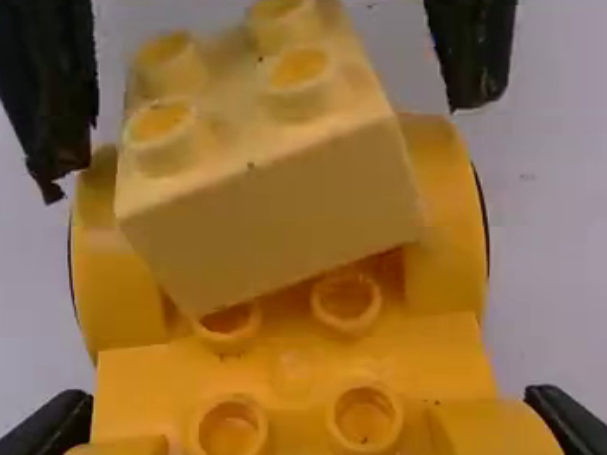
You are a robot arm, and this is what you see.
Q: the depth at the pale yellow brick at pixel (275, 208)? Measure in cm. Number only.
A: 7.8
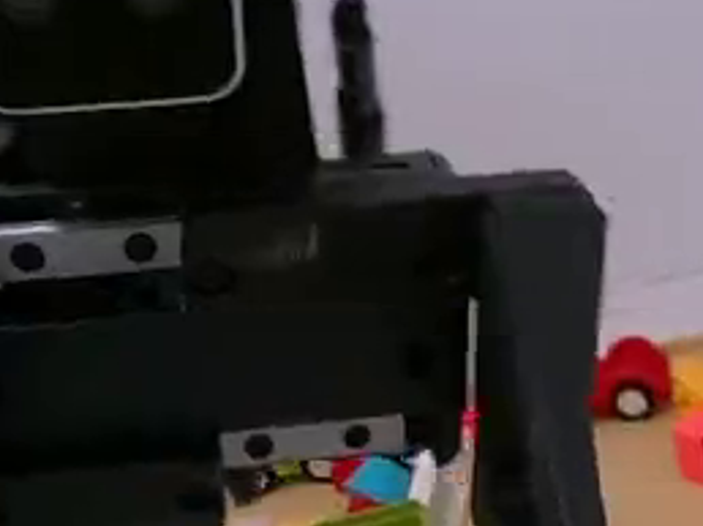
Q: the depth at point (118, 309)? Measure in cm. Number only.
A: 20.1
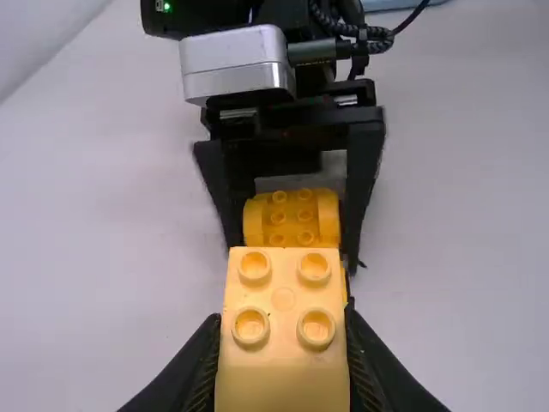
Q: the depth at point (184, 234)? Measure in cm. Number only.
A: 23.6
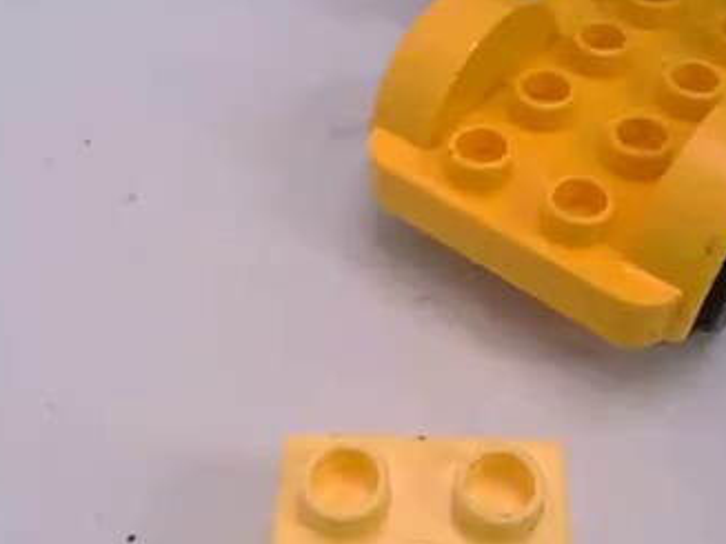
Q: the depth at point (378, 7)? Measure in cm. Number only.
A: 18.7
